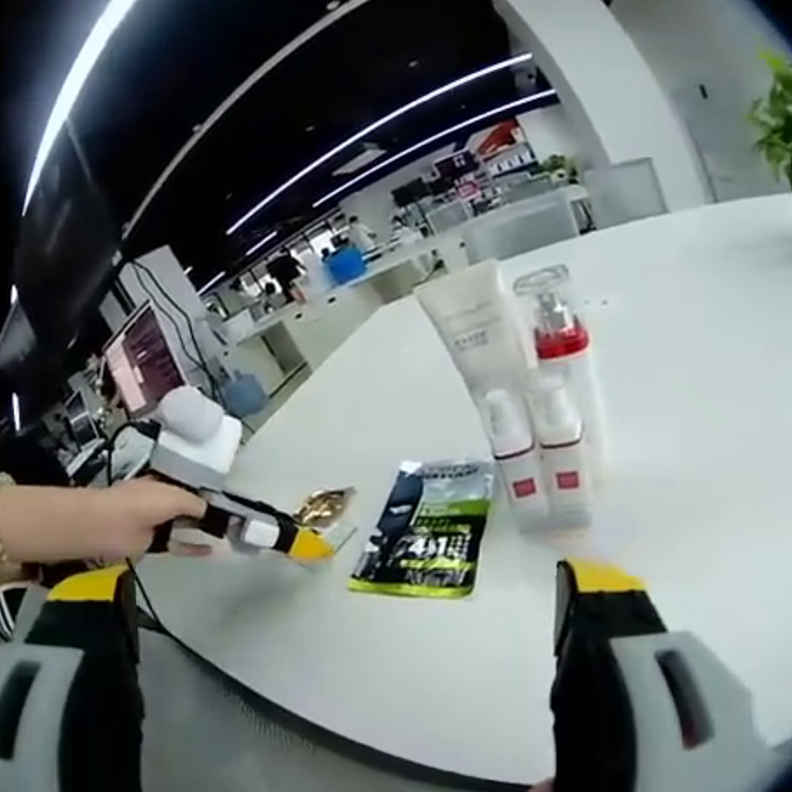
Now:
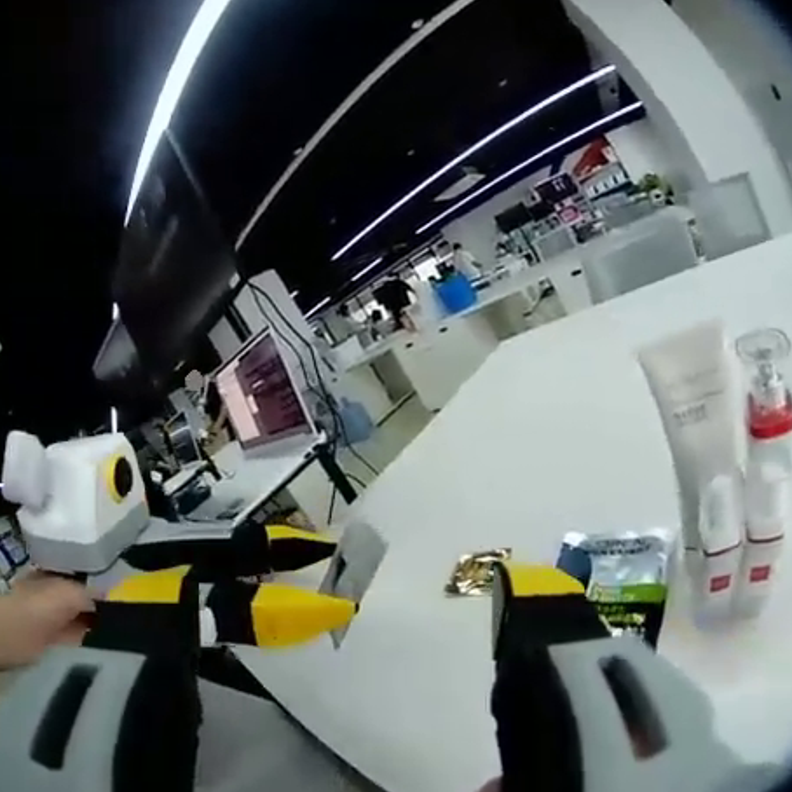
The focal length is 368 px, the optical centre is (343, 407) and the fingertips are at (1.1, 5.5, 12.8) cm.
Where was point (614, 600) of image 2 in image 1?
[441, 515]
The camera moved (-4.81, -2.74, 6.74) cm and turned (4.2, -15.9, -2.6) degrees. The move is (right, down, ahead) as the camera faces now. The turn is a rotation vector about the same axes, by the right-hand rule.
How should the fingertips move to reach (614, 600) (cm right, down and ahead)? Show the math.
Match in image 1: (441, 515)
Lens distortion: too large to triangulate
Depth ≈ 19.5 cm
Right of the camera ≈ 20.9 cm
Down from the camera ≈ 14.9 cm
Offset = (right, down, depth) - fingertips = (20.9, 14.9, 19.5) - (1.1, 5.5, 12.8) = (19.8, 9.4, 6.7) cm
Between the fingers? no
